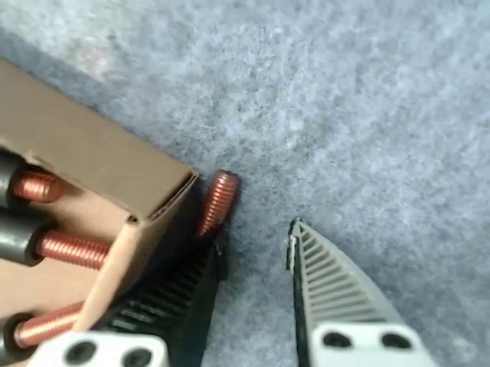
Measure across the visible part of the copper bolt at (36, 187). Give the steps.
Real span ≈ 1.0 cm
Edge pixels: (34, 201), (40, 172)
Span in pixels = √((40 − 34)² + (201 − 172)²) = 30 px
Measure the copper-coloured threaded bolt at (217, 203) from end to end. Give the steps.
Real span ≈ 2.3 cm
Edge pixels: (207, 231), (229, 172)
Span in pixels = √((229 − 207)² + (231 − 172)²) = 63 px
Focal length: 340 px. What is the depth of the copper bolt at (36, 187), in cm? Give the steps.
Depth = focal length × real span / span in pixels = 340 × 1.0 / 30 = 11.3 cm
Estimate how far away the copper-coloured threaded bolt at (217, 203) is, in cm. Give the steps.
Depth = focal length × real span / span in pixels = 340 × 2.3 / 63 = 12.4 cm
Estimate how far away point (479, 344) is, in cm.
13.2
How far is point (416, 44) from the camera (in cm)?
10.6
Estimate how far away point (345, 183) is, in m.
0.12
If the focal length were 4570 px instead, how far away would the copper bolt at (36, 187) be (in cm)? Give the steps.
Depth = focal length × real span / span in pixels = 4570 × 1.0 / 30 = 152.3 cm
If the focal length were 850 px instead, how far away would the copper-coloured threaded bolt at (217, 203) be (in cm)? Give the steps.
Depth = focal length × real span / span in pixels = 850 × 2.3 / 63 = 31.0 cm
